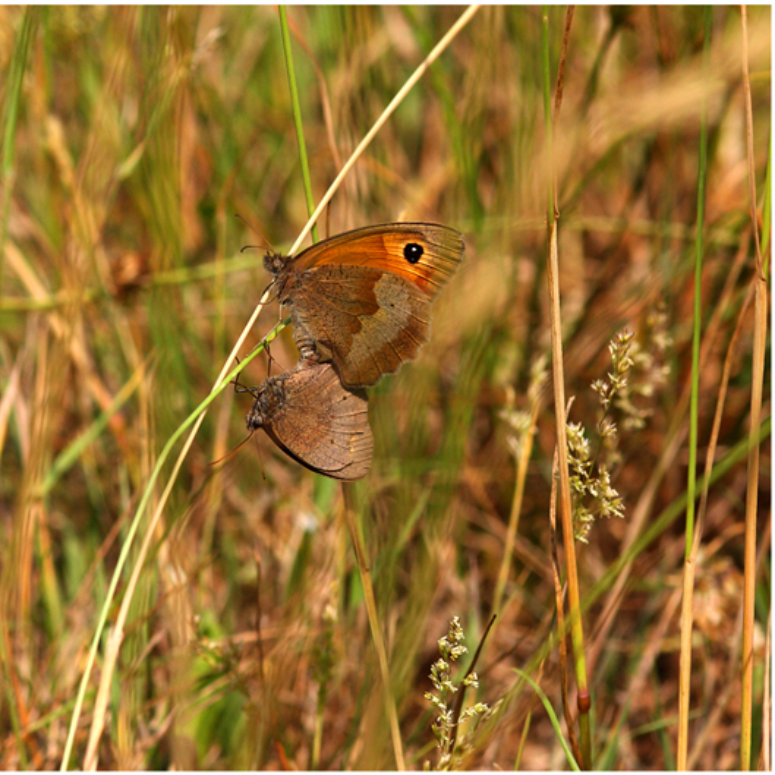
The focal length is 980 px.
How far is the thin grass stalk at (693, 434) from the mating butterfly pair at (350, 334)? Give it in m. 0.050 m
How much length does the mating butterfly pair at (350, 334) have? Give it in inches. 1.5 in
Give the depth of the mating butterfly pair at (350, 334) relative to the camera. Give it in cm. 15.0 cm
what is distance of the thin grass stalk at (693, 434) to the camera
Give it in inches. 5.0 in
